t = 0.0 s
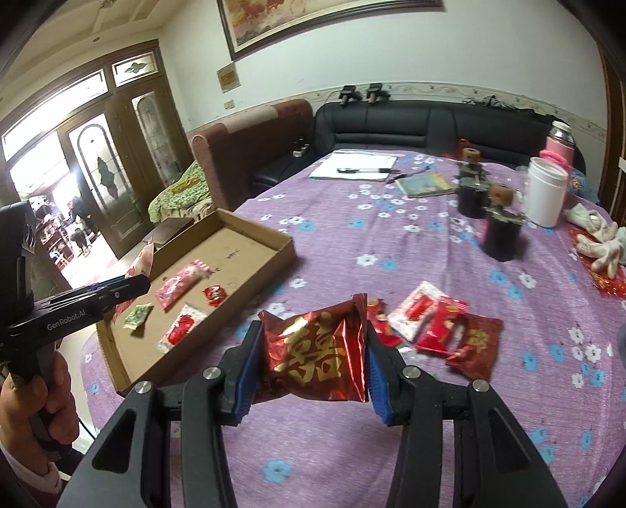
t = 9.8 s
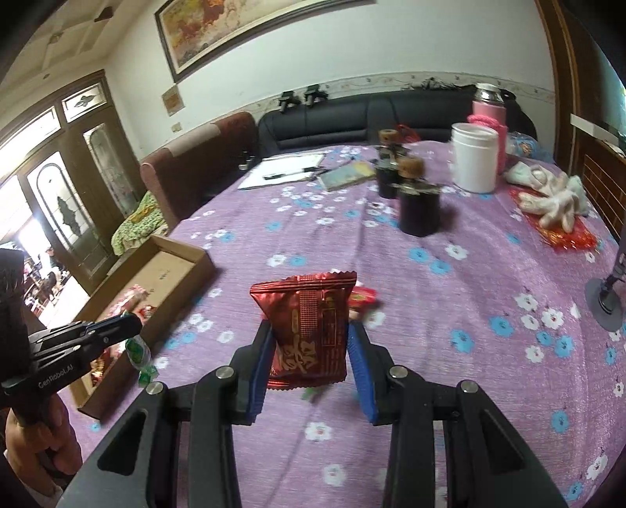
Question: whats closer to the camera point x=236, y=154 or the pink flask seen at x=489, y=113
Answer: the pink flask seen at x=489, y=113

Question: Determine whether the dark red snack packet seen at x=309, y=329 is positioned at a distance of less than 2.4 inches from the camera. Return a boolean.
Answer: false

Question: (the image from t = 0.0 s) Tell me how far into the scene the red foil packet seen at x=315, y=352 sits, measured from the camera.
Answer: 3.8 inches

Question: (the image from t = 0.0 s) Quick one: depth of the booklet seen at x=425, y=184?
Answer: 17.0 inches

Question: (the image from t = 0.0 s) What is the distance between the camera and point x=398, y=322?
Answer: 8.7 inches

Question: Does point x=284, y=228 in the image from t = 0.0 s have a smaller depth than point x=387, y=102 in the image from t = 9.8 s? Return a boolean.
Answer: true

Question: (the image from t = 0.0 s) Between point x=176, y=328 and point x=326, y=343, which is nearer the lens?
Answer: point x=326, y=343

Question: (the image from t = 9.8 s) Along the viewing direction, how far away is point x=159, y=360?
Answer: 9.1 inches

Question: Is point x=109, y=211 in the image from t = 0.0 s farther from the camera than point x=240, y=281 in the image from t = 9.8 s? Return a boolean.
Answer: true

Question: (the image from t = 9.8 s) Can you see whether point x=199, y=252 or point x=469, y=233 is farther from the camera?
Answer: point x=199, y=252

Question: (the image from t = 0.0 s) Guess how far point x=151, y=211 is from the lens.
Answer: 83.0 inches

